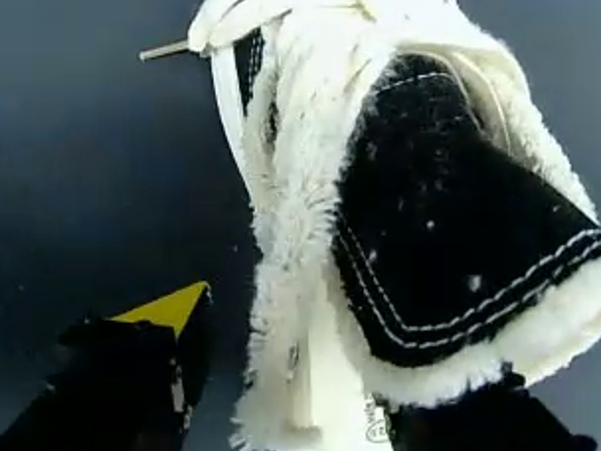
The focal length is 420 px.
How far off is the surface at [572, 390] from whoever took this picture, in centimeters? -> around 21.7 cm
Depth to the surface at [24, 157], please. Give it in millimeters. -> around 145 mm
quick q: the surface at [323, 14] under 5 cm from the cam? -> no
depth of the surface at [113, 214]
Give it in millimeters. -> around 156 mm
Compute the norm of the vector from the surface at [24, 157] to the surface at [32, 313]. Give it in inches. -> around 2.6 in
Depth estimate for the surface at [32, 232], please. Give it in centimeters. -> around 14.9 cm
